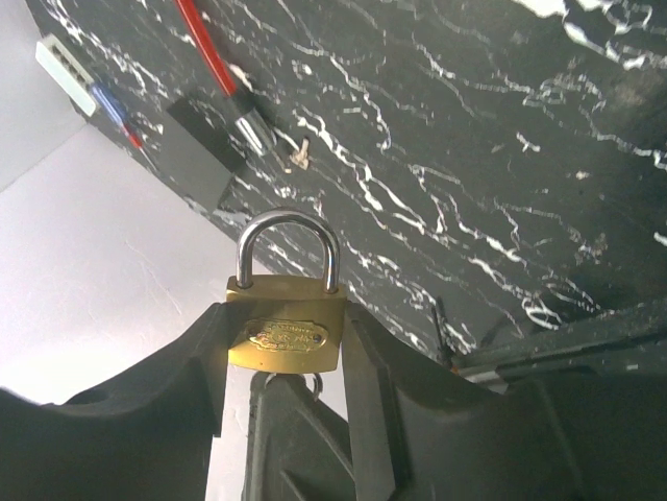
Is the measured width of the brass padlock above 7 centimeters? Return a boolean.
Answer: false
Down or up in the picture: which way must the brass padlock go to end up at the silver shackle?
Answer: up
